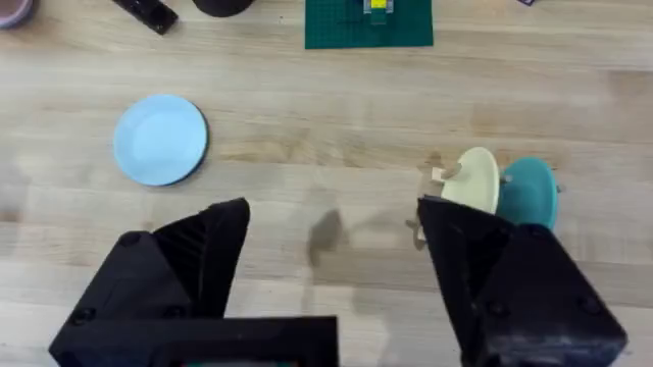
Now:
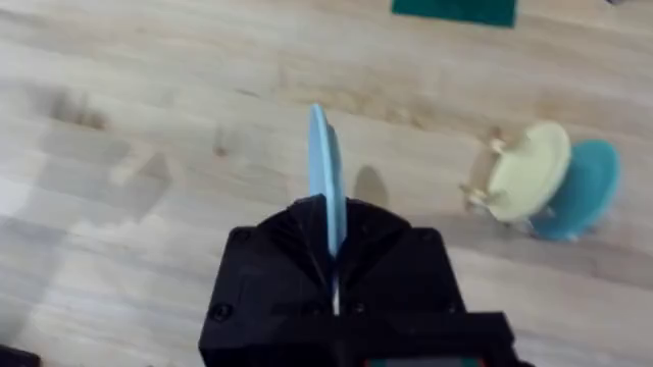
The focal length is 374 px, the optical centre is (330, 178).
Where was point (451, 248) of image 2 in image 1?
[408, 290]
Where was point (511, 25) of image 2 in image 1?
[431, 44]
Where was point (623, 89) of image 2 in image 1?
[557, 91]
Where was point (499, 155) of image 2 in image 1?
[443, 183]
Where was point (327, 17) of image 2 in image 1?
[240, 65]
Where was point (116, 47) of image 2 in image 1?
[20, 131]
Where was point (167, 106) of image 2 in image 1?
[83, 186]
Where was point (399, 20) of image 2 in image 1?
[314, 57]
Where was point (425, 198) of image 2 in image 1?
[372, 240]
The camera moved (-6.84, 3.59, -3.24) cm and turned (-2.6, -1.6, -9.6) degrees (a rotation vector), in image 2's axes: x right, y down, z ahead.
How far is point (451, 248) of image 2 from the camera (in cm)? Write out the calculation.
In image 1: (408, 290)
Lens distortion: small
Without the rotation = (408, 290) rotated by (2.6, 1.6, 9.6) degrees = (400, 285)
Shift in x = 400 − 451 = -51 px
Pixels from centre = 400 − 330 = 70 px
Depth = (focal length × move right − pixels from centre × move ahead) ÷ shift = (374 × (-6.84) − 70 × (-3.24)) ÷ (-51) = (-2558.16 − (-226.8)) ÷ (-51) = -2331.36 ÷ (-51) = 45.7 cm
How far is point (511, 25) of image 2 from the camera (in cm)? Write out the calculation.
In image 1: (431, 44)
Lens distortion: small
Without the rotation = (431, 44) rotated by (2.6, 1.6, 9.6) degrees = (467, 44)
Shift in x = 467 − 511 = -44 px
Pixels from centre = 467 − 330 = 137 px
Depth = (focal length × move right − pixels from centre × move ahead) ÷ shift = (374 × (-6.84) − 137 × (-3.24)) ÷ (-44) = (-2558.16 − (-443.88)) ÷ (-44) = -2114.28 ÷ (-44) = 48.1 cm
